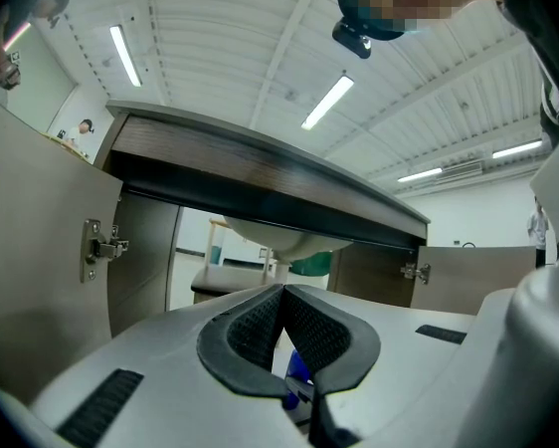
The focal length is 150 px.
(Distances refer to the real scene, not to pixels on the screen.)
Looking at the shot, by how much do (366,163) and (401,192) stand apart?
69.53 inches

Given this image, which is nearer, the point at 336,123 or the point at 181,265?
the point at 181,265

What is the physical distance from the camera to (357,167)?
3567 mm

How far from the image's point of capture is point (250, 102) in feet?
7.034

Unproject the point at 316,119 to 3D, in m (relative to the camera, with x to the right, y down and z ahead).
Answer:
(0.591, -1.618, 1.995)

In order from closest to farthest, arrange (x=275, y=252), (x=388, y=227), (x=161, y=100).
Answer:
(x=388, y=227), (x=275, y=252), (x=161, y=100)

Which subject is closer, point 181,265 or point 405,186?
point 181,265

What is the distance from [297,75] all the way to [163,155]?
2442 mm

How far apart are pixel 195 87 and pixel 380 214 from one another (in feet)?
10.685

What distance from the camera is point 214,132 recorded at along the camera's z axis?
0.142 meters

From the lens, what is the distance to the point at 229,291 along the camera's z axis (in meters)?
0.481

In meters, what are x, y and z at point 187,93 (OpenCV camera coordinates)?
(-1.715, -2.386, 1.914)

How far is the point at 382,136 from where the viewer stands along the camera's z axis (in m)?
2.262

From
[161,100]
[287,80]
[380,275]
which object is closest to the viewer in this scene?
[380,275]

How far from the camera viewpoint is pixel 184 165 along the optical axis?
134 millimetres

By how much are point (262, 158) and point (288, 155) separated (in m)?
0.036

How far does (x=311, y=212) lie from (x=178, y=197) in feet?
0.548

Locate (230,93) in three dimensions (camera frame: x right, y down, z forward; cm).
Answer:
(-84.8, -222.5, 195.4)

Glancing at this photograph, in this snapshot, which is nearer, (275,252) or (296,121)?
(275,252)

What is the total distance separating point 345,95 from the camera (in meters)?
1.673

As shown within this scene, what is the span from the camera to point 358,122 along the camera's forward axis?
2163 mm

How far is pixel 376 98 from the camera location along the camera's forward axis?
155.4cm

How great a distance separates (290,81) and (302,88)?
0.209m
